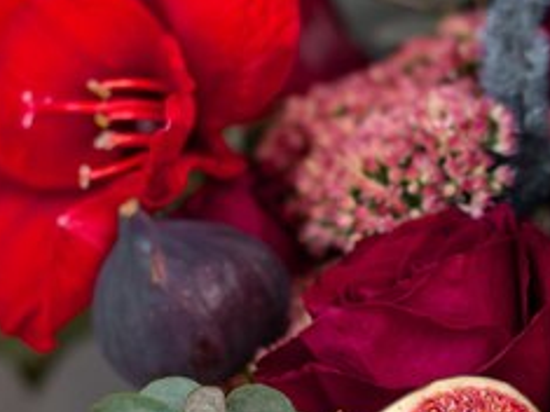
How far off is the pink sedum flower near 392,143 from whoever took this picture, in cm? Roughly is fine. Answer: About 65 centimetres from the camera.
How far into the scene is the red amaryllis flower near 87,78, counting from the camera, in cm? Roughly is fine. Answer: It's roughly 66 centimetres from the lens.
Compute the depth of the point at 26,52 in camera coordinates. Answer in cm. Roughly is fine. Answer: 66 centimetres.
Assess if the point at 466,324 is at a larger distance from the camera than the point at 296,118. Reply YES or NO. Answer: NO
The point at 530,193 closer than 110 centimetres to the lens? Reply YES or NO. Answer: YES
